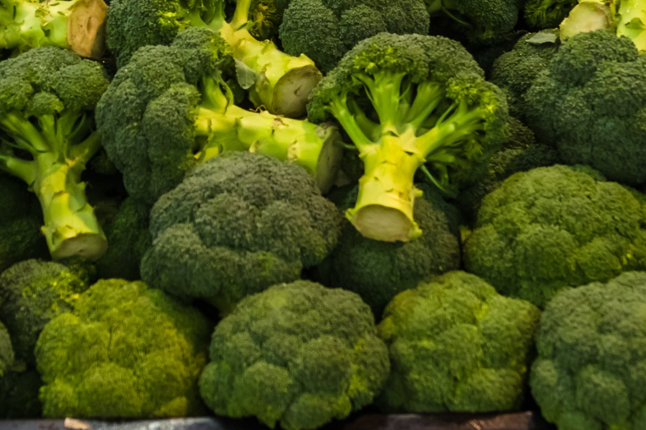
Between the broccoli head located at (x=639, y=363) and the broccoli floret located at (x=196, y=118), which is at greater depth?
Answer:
Measured from the camera, the farther of the broccoli head located at (x=639, y=363) and the broccoli floret located at (x=196, y=118) is the broccoli floret.
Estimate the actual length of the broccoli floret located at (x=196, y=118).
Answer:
The true length of the broccoli floret located at (x=196, y=118), not its pixel size, is 17.2cm.
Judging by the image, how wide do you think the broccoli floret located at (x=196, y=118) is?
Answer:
The real-world width of the broccoli floret located at (x=196, y=118) is close to 10.8cm.
